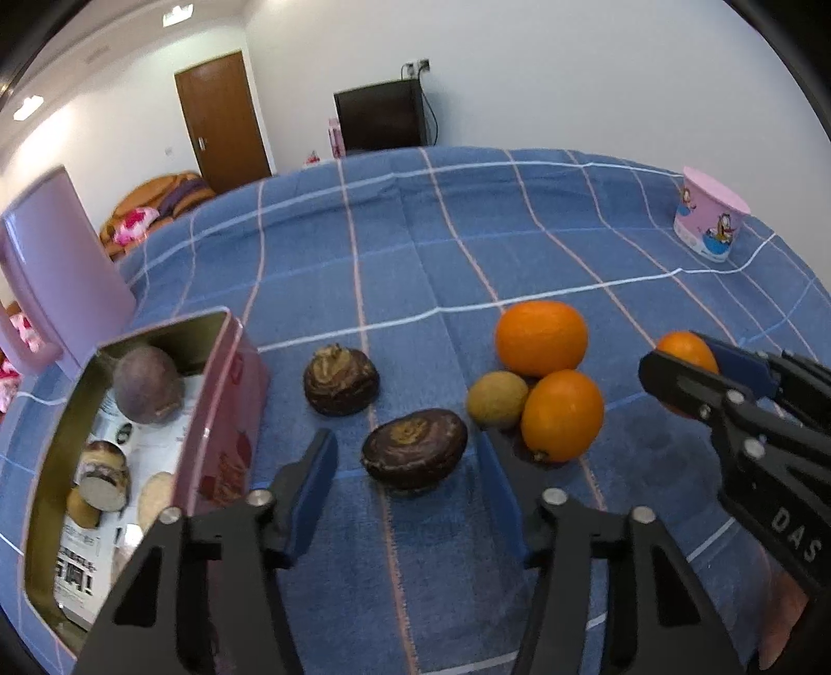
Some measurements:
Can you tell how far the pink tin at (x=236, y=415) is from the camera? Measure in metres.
0.132

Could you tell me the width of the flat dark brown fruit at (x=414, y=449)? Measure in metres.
0.040

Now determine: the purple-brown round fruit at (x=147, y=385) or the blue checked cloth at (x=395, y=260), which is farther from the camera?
blue checked cloth

